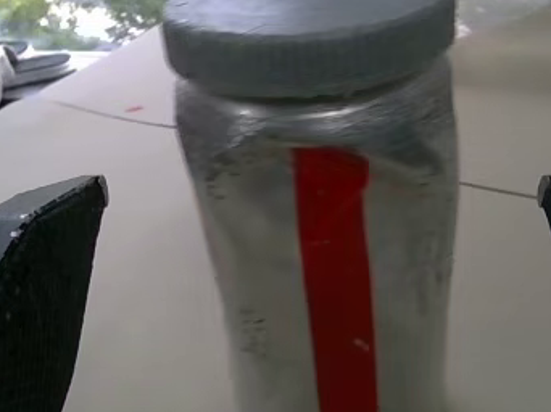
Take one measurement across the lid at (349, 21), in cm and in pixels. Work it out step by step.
Physical span ≈ 4.5 cm
Opposite edges: (164, 40), (453, 12)
Span in pixels = √((453 - 164)² + (40 - 12)²) = 290 px
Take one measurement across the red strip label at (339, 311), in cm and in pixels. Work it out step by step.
Physical span ≈ 1.1 cm
Opposite edges: (308, 313), (371, 310)
Span in pixels = √((371 - 308)² + (313 - 310)²) = 63 px
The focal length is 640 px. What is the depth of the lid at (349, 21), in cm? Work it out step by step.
Distance from the camera = focal length × physical span / span in pixels = 640 × 4.5 / 290 = 9.9 cm
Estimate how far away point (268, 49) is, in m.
0.092
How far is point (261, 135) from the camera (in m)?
0.095
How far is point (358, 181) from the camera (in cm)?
9.9
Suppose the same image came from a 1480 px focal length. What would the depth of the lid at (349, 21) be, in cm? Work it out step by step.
Distance from the camera = focal length × physical span / span in pixels = 1480 × 4.5 / 290 = 23.0 cm
